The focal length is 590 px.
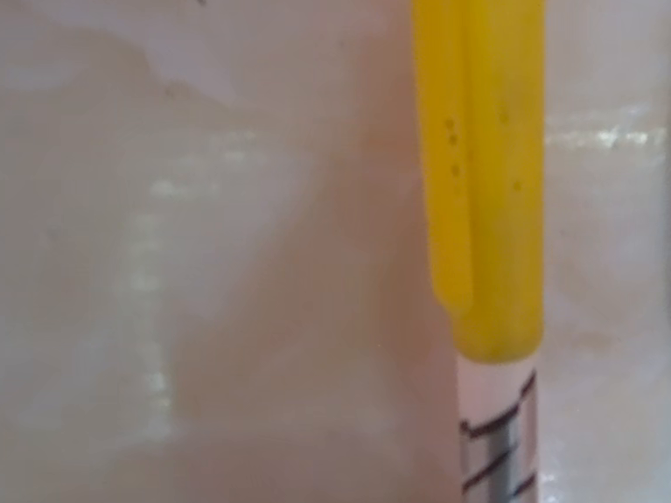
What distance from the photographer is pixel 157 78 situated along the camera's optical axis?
7.7cm

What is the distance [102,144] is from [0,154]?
1.1 centimetres

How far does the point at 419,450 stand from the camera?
0.09 meters

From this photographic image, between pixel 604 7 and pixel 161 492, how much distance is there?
0.09 meters

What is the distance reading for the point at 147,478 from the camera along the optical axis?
0.09 m

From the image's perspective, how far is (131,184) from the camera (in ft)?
0.26

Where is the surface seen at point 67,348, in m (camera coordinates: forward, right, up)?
(0.086, -0.032, -0.012)

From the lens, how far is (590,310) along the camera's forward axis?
83 mm

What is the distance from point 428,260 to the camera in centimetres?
8.1

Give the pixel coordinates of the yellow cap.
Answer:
(489,143)

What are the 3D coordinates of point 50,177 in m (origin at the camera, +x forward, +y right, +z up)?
(0.081, -0.031, 0.008)

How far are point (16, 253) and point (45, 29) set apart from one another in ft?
0.08

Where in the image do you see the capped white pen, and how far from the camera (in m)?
[498, 471], 0.068 m

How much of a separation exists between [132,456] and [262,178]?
4.0cm

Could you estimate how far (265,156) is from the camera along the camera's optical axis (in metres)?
0.08

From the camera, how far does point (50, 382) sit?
0.09 metres
